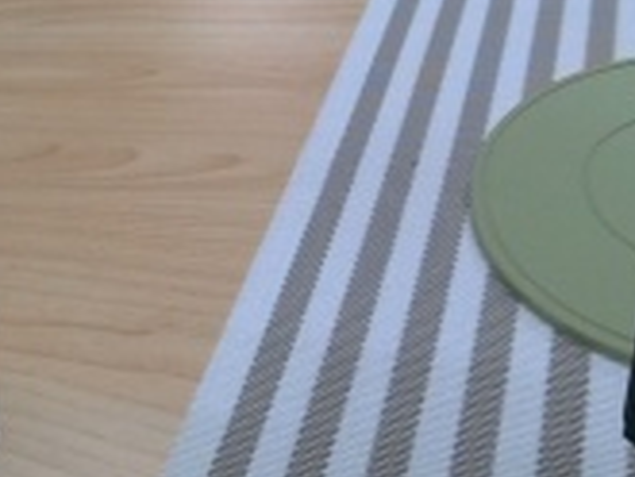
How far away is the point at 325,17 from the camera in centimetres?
42.4

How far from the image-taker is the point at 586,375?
254 millimetres

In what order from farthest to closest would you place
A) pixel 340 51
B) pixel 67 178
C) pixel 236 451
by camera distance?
pixel 340 51
pixel 67 178
pixel 236 451

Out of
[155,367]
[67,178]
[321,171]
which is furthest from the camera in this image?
[67,178]

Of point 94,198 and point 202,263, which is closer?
point 202,263

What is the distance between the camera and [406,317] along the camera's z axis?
279 millimetres

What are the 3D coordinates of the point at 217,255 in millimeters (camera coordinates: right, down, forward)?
(-38, 7, 313)

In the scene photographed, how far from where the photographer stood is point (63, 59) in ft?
1.433

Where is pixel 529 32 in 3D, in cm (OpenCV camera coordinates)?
(9.4, -9.2, 38.6)

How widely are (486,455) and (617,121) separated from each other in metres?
0.152

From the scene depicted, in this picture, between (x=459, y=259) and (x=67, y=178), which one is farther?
(x=67, y=178)

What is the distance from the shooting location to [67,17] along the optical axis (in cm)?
47.2

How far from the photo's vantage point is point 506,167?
31.7cm

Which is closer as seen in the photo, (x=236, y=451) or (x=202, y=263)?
(x=236, y=451)

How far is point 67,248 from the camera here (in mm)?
329

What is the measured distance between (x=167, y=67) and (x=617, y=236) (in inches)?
9.11

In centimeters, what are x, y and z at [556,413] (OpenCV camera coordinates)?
(6.8, 5.0, 24.6)

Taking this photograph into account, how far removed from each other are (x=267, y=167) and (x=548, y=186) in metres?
0.110

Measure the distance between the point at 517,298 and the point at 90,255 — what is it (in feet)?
0.527

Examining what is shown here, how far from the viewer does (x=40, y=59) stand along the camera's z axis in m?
0.441

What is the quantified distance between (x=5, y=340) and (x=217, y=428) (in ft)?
0.310

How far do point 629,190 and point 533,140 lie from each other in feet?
0.139

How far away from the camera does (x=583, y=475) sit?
23.2 cm
